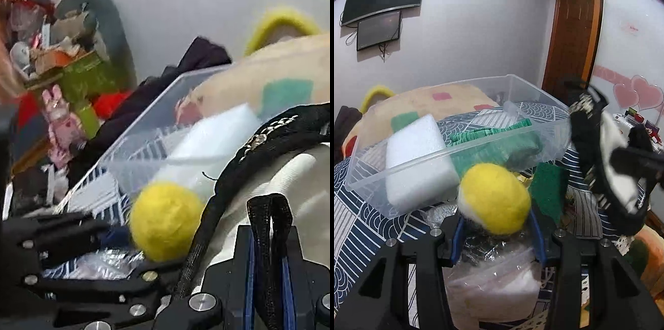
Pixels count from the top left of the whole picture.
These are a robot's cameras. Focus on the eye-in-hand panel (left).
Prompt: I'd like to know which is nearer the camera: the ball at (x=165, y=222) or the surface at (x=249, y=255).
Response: surface at (x=249, y=255)

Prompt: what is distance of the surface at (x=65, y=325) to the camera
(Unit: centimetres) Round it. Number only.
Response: 13

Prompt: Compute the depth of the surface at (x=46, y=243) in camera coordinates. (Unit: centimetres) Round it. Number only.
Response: 19

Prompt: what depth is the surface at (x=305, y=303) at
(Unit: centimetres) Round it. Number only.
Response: 7

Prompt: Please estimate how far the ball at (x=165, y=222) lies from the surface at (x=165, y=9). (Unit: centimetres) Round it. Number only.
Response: 175

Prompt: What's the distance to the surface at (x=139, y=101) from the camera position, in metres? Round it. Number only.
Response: 1.05

